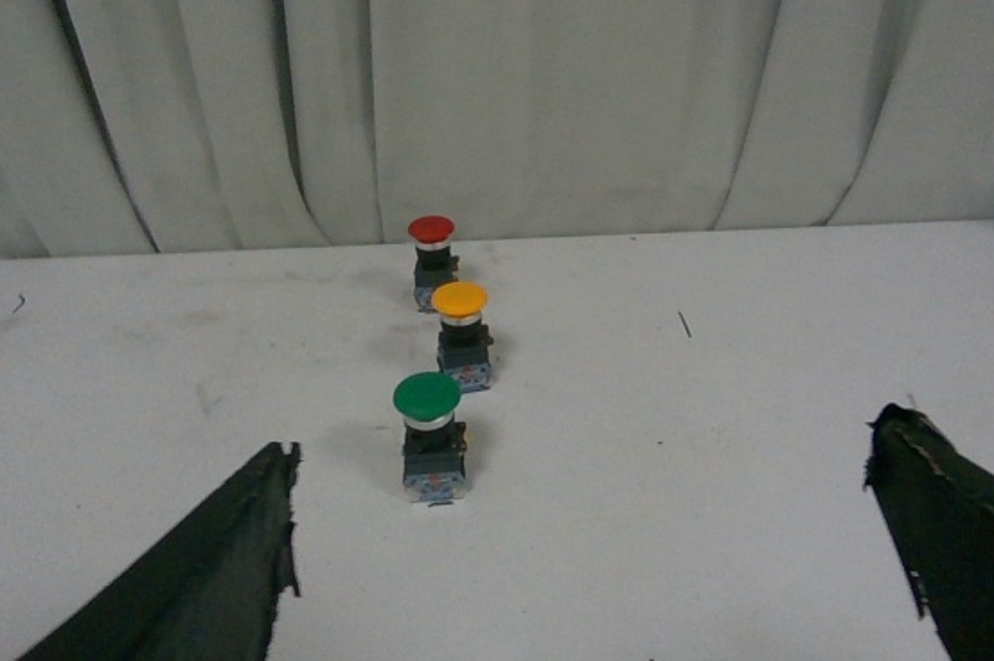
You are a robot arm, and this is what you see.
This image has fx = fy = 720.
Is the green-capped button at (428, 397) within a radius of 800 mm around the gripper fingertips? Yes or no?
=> Yes
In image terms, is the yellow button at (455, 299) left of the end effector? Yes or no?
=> Yes
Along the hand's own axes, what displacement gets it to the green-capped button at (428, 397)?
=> Left by 47 mm, down by 186 mm, forward by 240 mm
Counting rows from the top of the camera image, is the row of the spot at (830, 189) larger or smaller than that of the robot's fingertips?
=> Smaller
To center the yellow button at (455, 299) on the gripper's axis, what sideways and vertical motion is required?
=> Left by 37 mm, down by 182 mm
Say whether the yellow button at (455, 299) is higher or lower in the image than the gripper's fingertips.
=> Higher
